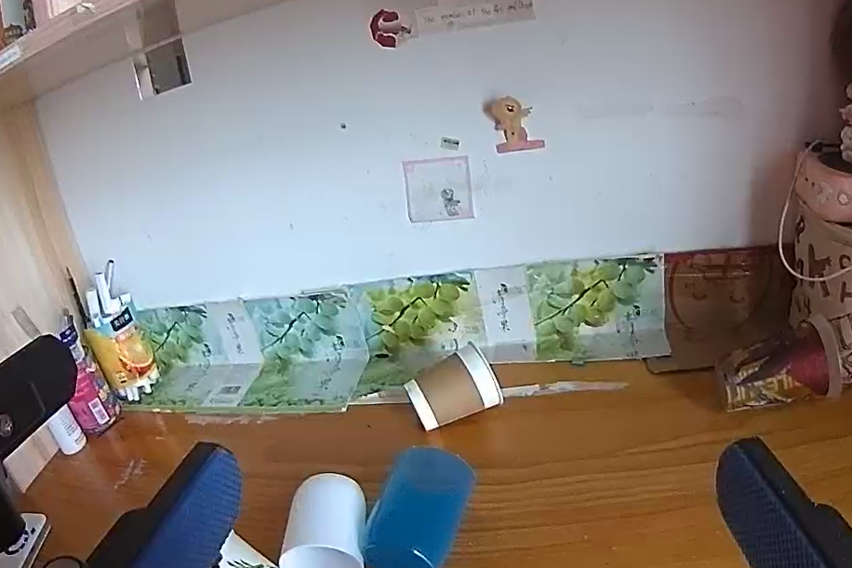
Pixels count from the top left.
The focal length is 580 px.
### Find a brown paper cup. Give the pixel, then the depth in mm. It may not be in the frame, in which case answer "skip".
452,387, 548 millimetres

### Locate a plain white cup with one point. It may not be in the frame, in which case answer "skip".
325,530

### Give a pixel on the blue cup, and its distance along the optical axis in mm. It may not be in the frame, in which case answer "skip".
419,513, 402 millimetres

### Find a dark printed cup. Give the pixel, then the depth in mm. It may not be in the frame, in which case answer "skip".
780,367, 477 millimetres

